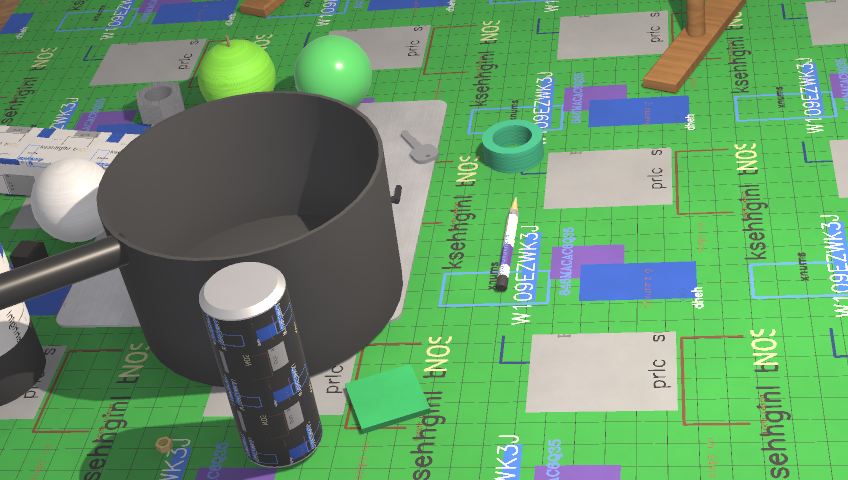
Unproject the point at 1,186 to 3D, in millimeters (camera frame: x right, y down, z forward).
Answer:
(-356, -45, 1226)

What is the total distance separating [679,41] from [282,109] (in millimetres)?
377

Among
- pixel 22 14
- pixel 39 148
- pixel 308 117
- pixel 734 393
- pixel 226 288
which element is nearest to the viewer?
pixel 226 288

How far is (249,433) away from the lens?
918 millimetres

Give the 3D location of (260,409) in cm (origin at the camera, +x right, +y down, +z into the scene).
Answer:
(-10.1, 10.5, 89.9)

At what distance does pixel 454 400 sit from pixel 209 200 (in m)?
0.278

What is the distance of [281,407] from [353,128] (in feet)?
0.799

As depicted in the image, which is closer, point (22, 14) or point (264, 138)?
point (264, 138)

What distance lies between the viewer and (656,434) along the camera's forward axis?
0.914m

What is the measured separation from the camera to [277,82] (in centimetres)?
132.0

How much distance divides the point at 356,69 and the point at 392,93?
6.5cm

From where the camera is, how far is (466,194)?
1.144 meters

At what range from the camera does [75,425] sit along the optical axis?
3.262 feet

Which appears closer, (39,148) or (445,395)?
(445,395)

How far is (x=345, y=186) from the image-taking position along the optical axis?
110.4 cm

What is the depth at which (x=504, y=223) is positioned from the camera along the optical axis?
1.108 m

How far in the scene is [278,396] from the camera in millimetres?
896

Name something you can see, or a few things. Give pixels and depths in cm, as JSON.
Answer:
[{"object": "ball", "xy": [68, 199], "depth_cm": 111.6}, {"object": "key", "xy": [420, 150], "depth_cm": 119.2}]
